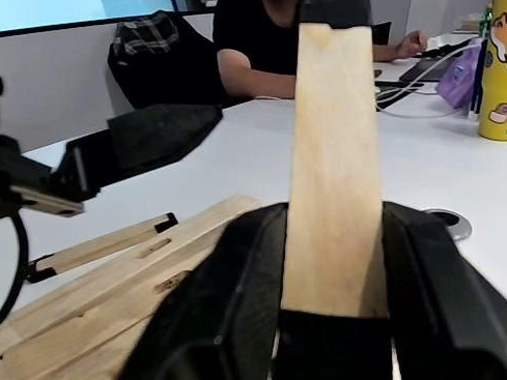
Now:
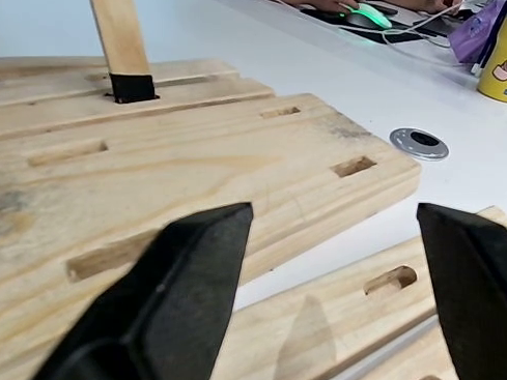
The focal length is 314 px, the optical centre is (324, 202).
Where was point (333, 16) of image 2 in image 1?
hidden
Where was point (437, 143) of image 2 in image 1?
[457, 220]
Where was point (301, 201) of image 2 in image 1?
hidden
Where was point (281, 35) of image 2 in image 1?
[285, 137]
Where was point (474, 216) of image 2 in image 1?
on the gripper
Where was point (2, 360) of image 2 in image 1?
out of view
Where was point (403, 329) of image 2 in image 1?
out of view
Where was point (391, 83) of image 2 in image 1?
[395, 157]
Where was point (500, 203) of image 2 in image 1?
out of view
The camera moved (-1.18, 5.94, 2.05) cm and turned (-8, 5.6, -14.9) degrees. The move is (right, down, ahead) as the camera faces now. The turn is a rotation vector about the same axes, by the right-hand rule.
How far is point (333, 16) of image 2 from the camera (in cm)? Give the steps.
Match in image 1: hidden, so can't triangulate
Depth ≈ 71.2 cm
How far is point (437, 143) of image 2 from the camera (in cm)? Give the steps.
Match in image 1: (457, 220)
Lens distortion: small
Without the rotation = (457, 220) rotated by (8, -5.6, 14.9) degrees = (419, 205)
Disparity in y = 205 − 143 = 62 px
Pixels from centre = 205 − 202 = 3 px
Depth = (focal length × move down − pixels from centre × move ahead) ÷ disparity = (314 × 5.94 − 3 × 2.05) ÷ 62 = (1865.16 − 6.15) ÷ 62 = 1859.01 ÷ 62 = 30.0 cm
